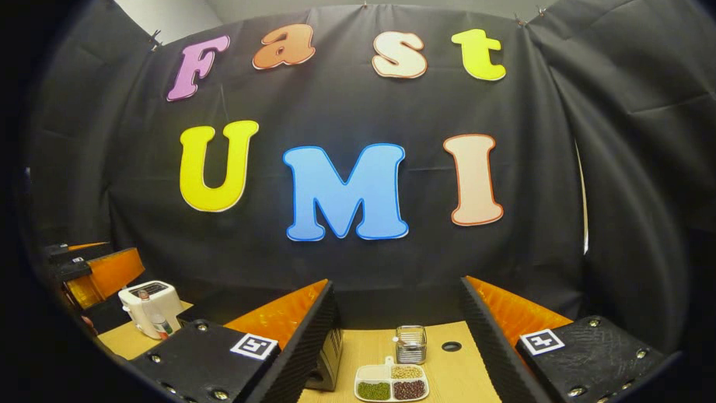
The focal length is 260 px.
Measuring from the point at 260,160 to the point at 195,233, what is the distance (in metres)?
0.374

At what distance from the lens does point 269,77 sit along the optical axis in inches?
26.78

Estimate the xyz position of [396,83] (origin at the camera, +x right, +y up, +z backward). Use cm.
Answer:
(10.5, 39.6, -65.9)

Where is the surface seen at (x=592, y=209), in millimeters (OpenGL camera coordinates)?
(682, -52, -491)

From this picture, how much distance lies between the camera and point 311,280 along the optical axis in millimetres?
715

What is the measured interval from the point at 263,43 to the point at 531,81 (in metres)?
0.963

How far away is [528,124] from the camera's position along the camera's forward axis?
0.619m

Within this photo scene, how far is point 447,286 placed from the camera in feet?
2.251

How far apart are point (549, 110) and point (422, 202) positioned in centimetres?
54.7

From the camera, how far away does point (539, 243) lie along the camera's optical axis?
61.3cm

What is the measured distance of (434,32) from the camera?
656mm

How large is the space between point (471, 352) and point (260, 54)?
1.233 m

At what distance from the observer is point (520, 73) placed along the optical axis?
619 mm

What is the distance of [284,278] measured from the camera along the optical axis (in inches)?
28.31

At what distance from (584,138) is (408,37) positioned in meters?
0.689

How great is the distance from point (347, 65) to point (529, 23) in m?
0.826

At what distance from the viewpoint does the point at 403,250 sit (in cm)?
68.9

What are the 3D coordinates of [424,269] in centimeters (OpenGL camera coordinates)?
(18.9, -23.0, -68.8)
